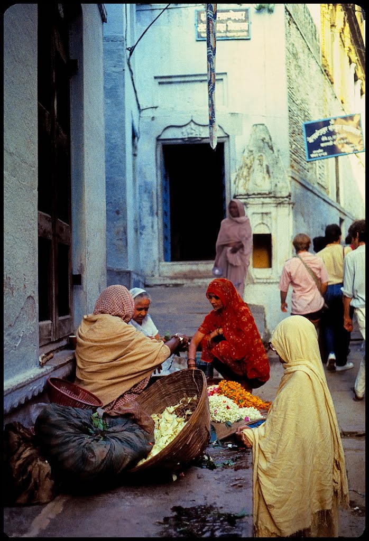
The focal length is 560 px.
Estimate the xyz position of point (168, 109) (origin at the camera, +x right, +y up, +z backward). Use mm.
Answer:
(-331, 3424, -11844)

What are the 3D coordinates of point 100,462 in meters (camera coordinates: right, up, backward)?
(-0.47, -1.08, -3.16)

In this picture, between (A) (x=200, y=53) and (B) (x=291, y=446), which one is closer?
(B) (x=291, y=446)

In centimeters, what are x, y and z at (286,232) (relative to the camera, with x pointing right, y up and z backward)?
(211, 79, -1154)

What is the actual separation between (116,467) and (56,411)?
1.56 feet

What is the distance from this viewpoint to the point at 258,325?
905cm

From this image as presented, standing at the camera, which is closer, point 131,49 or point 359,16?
point 131,49

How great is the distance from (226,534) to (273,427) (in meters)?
0.64

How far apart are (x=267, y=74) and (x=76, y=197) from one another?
7.40 m

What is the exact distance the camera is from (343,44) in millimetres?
17172

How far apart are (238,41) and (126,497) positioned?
34.7ft

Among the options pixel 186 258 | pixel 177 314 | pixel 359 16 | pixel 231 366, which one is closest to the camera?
pixel 231 366

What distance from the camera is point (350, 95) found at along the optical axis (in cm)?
1984

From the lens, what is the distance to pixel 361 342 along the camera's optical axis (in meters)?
8.98

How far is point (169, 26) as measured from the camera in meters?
11.7

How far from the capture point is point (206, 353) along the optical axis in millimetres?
5789

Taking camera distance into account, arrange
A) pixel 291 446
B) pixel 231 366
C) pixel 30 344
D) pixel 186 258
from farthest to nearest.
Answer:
pixel 186 258
pixel 231 366
pixel 30 344
pixel 291 446

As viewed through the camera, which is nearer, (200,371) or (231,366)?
(200,371)

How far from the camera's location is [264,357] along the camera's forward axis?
18.1 ft

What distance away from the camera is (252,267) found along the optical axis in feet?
37.9

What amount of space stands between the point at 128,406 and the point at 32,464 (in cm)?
77

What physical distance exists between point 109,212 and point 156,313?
1865 millimetres

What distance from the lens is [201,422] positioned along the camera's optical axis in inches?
143
